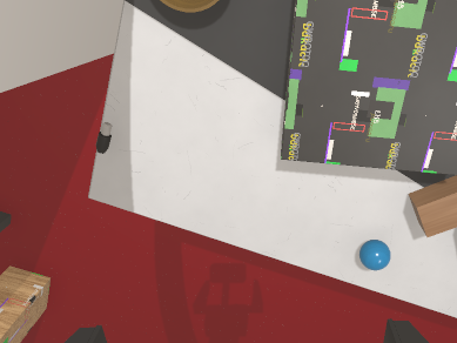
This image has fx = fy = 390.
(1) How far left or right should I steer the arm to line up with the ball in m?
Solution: right: 0.136 metres
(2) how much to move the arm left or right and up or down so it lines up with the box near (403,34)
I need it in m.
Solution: right: 0.130 metres, then up: 0.069 metres
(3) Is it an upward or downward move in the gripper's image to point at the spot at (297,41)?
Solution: up
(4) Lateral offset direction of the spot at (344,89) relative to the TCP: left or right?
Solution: right
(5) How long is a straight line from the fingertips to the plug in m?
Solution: about 0.373 metres
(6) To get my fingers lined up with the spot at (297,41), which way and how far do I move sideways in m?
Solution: right: 0.034 metres
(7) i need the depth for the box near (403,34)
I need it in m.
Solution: about 0.349 metres
